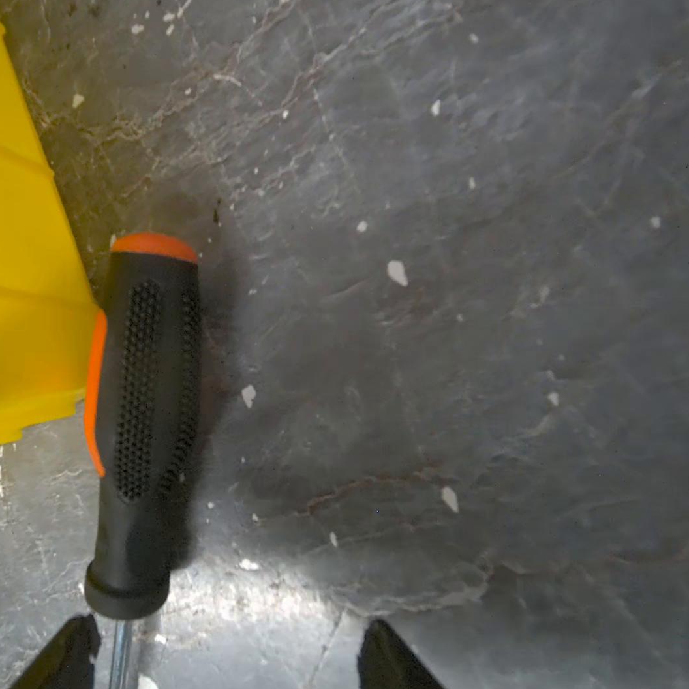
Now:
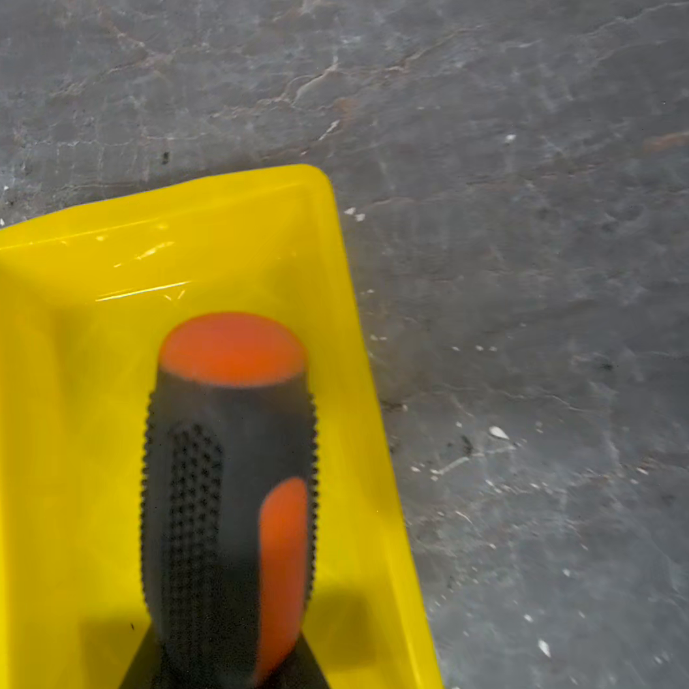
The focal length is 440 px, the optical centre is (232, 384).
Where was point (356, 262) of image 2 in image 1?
out of view
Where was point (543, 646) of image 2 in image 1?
[402, 269]
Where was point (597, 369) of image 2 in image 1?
out of view
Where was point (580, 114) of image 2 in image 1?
out of view
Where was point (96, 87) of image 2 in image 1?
out of view
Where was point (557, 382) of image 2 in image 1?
out of view
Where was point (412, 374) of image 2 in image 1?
out of view
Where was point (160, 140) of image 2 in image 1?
out of view
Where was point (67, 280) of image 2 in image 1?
out of view
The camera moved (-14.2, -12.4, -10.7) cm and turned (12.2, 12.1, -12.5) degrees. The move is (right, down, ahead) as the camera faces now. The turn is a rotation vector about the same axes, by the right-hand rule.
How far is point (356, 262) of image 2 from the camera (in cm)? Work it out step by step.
Same point in image 1: out of view, so can't triangulate
Depth by eye ≈ 27.4 cm
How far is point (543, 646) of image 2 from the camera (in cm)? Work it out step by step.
Same point in image 1: (402, 269)
Lens distortion: small, but non-square pixels can throw off triangulation
Depth by eye ≈ 23.0 cm
